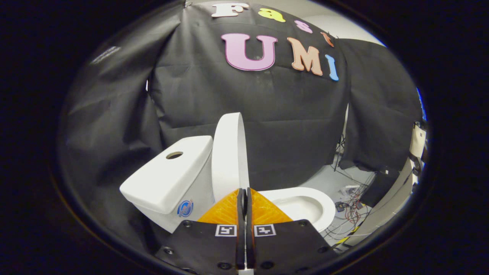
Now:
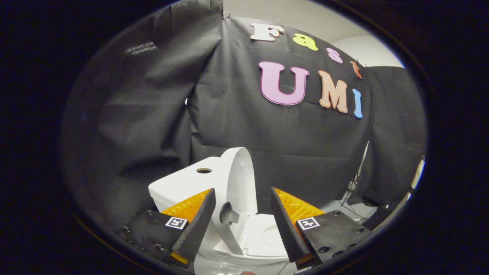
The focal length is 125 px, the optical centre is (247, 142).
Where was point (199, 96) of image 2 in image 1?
[159, 78]
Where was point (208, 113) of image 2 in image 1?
[171, 93]
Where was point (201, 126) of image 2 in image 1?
[167, 108]
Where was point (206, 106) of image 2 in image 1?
[169, 86]
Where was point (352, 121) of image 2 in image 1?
[329, 83]
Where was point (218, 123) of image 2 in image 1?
[185, 101]
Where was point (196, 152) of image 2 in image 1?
[167, 137]
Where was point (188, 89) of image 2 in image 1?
[146, 74]
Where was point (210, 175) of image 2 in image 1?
[182, 158]
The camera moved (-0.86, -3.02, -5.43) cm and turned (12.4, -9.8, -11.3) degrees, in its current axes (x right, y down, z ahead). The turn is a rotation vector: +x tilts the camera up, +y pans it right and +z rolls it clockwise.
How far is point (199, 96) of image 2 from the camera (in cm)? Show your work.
In image 1: (159, 78)
Lens distortion: too large to triangulate
Depth by eye ≈ 57.9 cm
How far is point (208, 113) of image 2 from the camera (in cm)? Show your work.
In image 1: (171, 93)
Lens distortion: too large to triangulate
Depth by eye ≈ 60.8 cm
